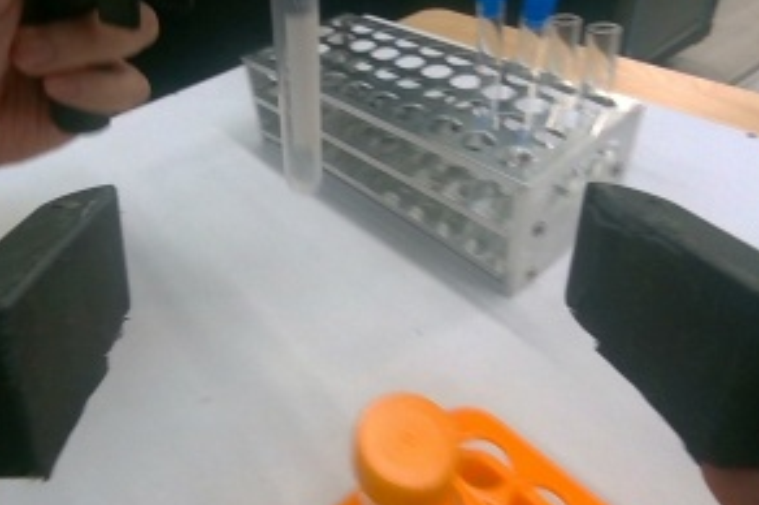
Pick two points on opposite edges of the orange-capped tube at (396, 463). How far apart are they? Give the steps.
Real size: about 1.9 cm
Opposite edges: (354, 463), (456, 463)
Size in pixels = 456 - 354 = 102 px
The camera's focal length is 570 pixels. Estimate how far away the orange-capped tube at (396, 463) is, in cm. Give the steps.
Depth = focal length * real size / size in pixels = 570 * 1.9 / 102 = 10.6 cm
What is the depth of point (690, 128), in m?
0.40
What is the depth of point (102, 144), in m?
0.48
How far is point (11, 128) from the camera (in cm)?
24.3
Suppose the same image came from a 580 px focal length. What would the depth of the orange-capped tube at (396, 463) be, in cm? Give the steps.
Depth = focal length * real size / size in pixels = 580 * 1.9 / 102 = 10.8 cm
